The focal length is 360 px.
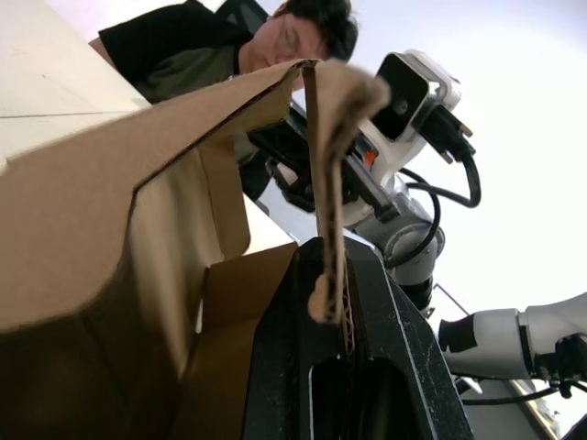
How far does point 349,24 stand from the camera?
2.793 feet

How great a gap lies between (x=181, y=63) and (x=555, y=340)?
906 millimetres

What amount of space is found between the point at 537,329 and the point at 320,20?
78.2cm

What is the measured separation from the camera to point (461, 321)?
366 millimetres

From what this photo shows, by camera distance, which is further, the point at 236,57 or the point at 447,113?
the point at 236,57

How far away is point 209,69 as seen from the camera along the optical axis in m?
0.884

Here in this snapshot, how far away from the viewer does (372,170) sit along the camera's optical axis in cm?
23.4

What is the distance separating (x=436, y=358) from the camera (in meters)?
0.060

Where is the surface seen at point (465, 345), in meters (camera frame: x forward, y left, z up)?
(0.346, -0.165, -0.122)

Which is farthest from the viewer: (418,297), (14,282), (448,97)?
(418,297)

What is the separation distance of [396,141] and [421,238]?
4.83 inches

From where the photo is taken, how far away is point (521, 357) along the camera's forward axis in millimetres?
314

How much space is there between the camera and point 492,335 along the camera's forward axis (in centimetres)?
33.1

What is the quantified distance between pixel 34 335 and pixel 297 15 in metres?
0.923

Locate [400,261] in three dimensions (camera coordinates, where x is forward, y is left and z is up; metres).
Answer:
(0.320, -0.094, -0.038)

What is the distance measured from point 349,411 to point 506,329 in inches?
13.02

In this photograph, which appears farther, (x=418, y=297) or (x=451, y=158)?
(x=418, y=297)

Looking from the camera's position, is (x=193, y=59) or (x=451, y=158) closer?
(x=451, y=158)

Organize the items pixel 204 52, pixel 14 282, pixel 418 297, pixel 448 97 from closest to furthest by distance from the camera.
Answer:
1. pixel 14 282
2. pixel 448 97
3. pixel 418 297
4. pixel 204 52

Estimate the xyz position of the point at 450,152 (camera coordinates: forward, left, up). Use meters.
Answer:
(0.208, -0.090, 0.039)

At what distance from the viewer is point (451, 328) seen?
1.201 ft

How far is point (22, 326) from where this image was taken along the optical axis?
0.067 m
